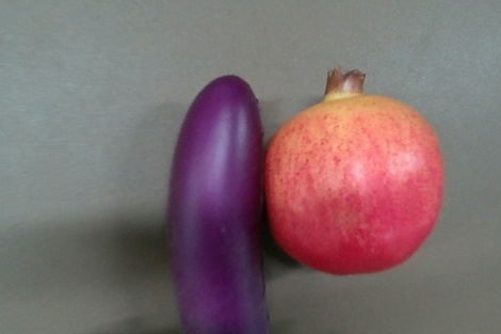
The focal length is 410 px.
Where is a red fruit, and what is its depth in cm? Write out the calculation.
Position in the image: (354, 184)
Endpoints: (297, 261), (407, 106)
Size in the image = √((407 − 297)² + (261 − 106)²) = 190 px
Physical size ≈ 7.4 cm
Distance from the camera = focal length × physical size / size in the image = 410 × 7.4 / 190 = 16.0 cm
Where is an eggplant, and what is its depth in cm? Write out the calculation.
Position in the image: (217, 260)
Endpoints: (173, 272), (261, 263)
Size in the image = √((261 − 173)² + (272 − 263)²) = 88 px
Physical size ≈ 3.8 cm
Distance from the camera = focal length × physical size / size in the image = 410 × 3.8 / 88 = 17.7 cm
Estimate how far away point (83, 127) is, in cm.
17.9
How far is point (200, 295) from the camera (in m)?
0.17
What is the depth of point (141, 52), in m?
0.18
